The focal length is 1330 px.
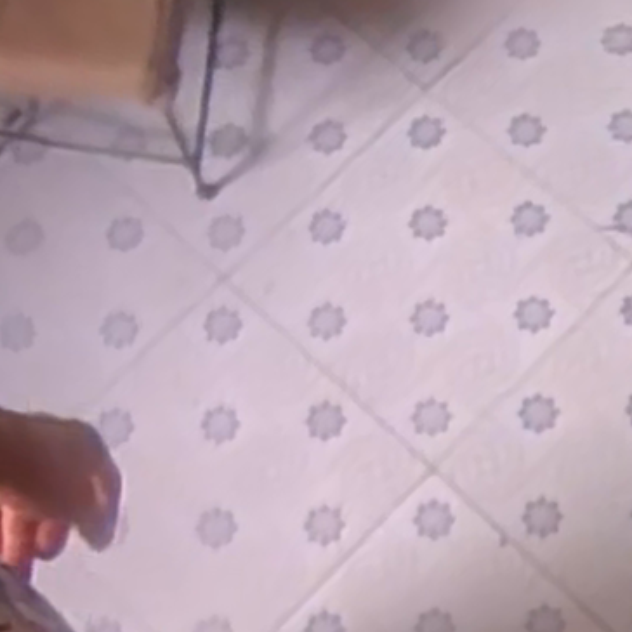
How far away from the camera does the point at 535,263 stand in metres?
1.324

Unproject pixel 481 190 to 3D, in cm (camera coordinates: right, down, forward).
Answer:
(16.9, -12.8, 135.8)

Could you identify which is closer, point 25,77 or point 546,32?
point 25,77

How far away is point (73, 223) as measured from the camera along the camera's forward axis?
55.99 inches

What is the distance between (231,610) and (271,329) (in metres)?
0.279

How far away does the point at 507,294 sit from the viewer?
131.6cm

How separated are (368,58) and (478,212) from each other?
0.206 m

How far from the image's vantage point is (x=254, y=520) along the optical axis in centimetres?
128.5

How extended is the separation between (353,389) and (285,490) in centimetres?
11.8

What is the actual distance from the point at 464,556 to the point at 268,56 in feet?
1.902

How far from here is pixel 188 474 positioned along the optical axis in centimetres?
131.2

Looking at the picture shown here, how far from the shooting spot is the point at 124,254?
1.402m

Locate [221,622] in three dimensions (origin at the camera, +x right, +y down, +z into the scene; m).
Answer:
(-0.089, 0.288, 1.252)

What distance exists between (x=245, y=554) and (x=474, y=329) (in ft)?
1.026

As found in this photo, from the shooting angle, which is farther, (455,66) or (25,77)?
(455,66)

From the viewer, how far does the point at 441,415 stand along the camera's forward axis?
1.282m

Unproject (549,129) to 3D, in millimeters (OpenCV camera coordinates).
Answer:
(239, -191, 1366)

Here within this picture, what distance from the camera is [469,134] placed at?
54.39 inches

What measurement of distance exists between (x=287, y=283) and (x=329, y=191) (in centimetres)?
10.6

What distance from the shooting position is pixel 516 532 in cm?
122.9
